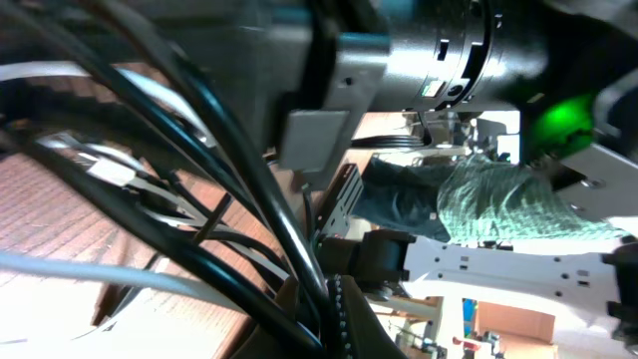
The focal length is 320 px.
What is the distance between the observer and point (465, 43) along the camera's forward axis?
112 mm

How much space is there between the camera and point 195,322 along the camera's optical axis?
0.328m

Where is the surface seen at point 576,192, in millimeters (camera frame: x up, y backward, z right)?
(-5, -135, 108)

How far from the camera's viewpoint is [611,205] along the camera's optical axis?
0.133 m

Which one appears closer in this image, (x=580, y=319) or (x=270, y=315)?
(x=270, y=315)

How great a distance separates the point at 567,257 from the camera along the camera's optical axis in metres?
0.328

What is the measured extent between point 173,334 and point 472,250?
1.069 ft

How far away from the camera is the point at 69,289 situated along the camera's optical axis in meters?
0.230

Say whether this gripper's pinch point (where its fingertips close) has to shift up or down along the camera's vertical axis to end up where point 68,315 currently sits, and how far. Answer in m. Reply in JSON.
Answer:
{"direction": "down", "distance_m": 0.064}

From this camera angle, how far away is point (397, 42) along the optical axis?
0.104 m

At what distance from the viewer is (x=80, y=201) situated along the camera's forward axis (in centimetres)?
23.4

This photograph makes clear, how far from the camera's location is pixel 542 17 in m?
0.120

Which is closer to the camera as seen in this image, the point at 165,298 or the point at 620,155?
the point at 620,155

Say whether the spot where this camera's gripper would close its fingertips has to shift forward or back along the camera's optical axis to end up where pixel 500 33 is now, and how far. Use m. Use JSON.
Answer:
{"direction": "forward", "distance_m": 0.021}

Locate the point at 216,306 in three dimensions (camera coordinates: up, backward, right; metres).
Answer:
(-0.138, -0.352, -0.114)

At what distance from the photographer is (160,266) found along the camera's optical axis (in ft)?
0.927

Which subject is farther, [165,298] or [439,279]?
[439,279]

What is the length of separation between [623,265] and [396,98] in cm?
33.7

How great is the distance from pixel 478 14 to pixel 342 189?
0.455 meters

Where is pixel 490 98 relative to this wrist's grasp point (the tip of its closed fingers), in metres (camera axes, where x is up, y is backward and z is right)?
(0.067, -0.035, 0.069)

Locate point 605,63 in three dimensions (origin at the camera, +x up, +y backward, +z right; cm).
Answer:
(4.3, -11.8, 10.4)

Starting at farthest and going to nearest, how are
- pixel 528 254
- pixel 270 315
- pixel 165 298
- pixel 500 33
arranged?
pixel 528 254
pixel 165 298
pixel 500 33
pixel 270 315

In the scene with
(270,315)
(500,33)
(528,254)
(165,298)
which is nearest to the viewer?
(270,315)

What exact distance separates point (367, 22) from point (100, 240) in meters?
0.259

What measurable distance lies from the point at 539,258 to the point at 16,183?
45.1 cm

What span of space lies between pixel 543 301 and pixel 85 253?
1.339 feet

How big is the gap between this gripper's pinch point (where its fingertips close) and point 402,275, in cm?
31.8
